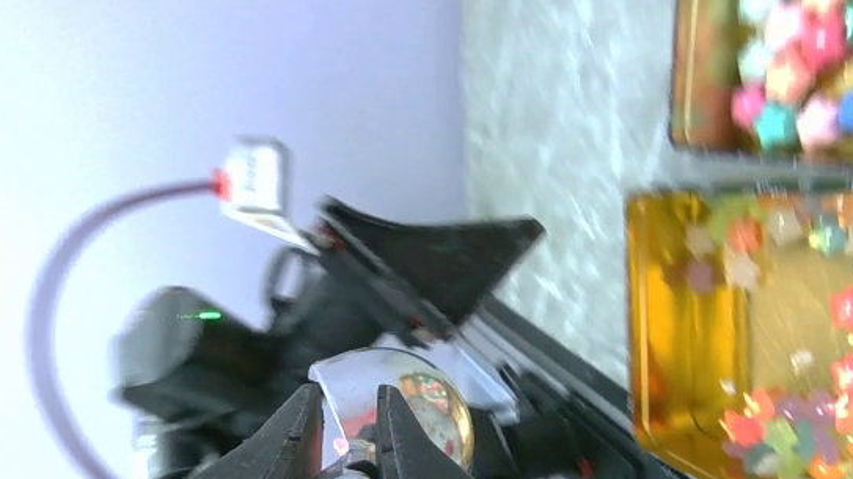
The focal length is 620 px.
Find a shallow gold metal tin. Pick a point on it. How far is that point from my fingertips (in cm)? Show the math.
Where the fingertips would meet: at (347, 400), depth ≈ 14.9 cm
Shallow gold metal tin: at (712, 349), depth ≈ 39.1 cm
Forward = object depth - fingertip depth = 39.1 - 14.9 = 24.2 cm
Right of the fingertips ≈ 22.4 cm
Down from the fingertips ≈ -0.2 cm
Distance = sqrt(forward^2 + right^2 + down^2) = sqrt(24.2^2 + 22.4^2 + (-0.2)^2) = 33.0 cm
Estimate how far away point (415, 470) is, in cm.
9.2
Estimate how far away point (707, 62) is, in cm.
33.2
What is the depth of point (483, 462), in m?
0.532
